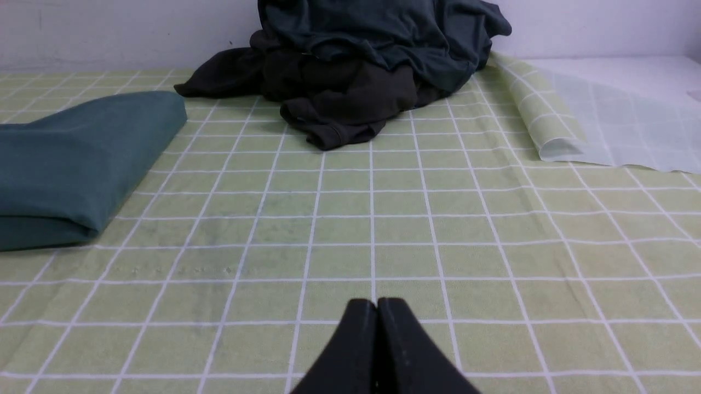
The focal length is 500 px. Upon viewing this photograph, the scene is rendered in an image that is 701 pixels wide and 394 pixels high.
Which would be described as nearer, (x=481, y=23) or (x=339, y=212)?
(x=339, y=212)

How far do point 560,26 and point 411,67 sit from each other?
28.9 cm

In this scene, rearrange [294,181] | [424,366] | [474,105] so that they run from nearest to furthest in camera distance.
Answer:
1. [424,366]
2. [294,181]
3. [474,105]

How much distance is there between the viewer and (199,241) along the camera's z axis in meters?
0.385

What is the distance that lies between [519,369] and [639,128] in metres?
0.362

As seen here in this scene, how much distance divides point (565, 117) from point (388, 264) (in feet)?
0.889

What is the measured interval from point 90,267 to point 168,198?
9.5 cm

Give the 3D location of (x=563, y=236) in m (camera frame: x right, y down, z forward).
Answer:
(0.156, 0.024, 0.386)

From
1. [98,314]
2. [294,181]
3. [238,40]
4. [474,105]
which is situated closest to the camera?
[98,314]

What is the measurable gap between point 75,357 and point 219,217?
0.498 feet

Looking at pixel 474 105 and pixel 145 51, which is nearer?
pixel 474 105

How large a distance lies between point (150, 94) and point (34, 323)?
0.275 metres

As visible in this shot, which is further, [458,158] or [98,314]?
[458,158]

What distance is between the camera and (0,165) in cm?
39.3

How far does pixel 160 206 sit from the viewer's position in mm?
426

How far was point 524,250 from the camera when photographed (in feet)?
1.220

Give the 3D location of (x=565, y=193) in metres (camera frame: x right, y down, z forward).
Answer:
(0.178, -0.011, 0.434)

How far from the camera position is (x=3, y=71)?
73.7 centimetres

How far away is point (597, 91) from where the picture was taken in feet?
1.997

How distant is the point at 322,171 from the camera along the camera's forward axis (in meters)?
0.470

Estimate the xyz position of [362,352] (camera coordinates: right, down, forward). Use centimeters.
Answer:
(0.0, 2.6, 8.8)

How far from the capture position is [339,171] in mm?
470

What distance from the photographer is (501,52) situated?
668 mm
